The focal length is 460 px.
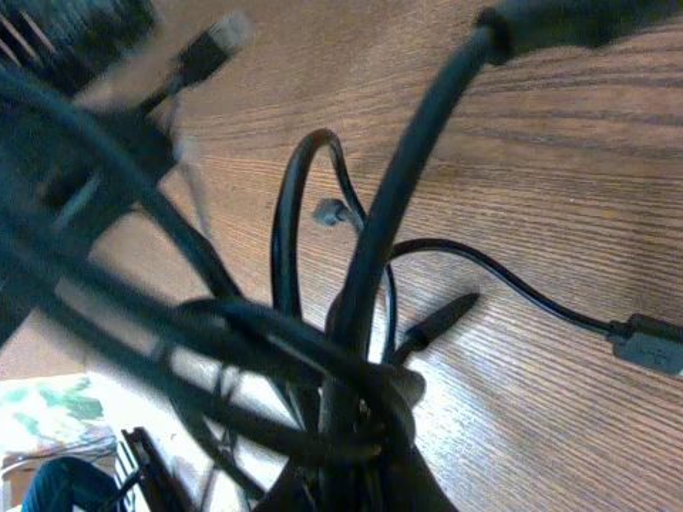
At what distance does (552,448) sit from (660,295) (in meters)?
0.065

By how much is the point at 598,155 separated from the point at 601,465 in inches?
4.04

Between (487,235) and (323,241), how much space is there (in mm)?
114

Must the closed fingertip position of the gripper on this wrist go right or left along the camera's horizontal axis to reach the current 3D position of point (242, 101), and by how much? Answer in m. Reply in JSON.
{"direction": "left", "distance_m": 0.084}

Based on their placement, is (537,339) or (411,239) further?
(411,239)

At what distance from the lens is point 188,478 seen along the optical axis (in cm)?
41.6

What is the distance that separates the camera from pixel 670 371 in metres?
0.123

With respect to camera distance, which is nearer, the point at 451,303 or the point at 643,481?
the point at 643,481

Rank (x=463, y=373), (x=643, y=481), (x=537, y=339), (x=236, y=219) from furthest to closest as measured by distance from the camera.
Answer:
(x=236, y=219) > (x=463, y=373) > (x=537, y=339) > (x=643, y=481)

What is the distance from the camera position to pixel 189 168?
0.460m

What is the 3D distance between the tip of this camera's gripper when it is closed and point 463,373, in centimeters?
10.7

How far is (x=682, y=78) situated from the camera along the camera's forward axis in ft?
0.435

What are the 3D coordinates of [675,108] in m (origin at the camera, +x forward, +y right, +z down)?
(0.134, 0.101, -0.045)

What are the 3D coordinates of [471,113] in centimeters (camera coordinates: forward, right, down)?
(19.4, 5.6, -6.1)

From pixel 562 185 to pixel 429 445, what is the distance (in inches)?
4.86

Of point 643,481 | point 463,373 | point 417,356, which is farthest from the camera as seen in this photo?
point 417,356

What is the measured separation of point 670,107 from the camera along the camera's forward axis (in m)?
0.135

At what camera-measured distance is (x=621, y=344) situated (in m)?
0.127

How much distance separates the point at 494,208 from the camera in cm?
18.3

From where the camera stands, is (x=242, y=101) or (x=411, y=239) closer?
(x=411, y=239)

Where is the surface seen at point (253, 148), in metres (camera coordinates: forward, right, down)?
(0.355, -0.066, -0.082)

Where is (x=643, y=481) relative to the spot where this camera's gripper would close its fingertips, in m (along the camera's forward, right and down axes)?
(0.040, 0.087, 0.034)

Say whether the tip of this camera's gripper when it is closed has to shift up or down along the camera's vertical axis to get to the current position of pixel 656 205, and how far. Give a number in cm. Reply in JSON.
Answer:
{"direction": "up", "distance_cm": 5.0}

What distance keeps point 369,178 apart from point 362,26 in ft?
0.295

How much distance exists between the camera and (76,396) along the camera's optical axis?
2391 millimetres

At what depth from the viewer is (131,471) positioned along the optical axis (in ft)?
1.581
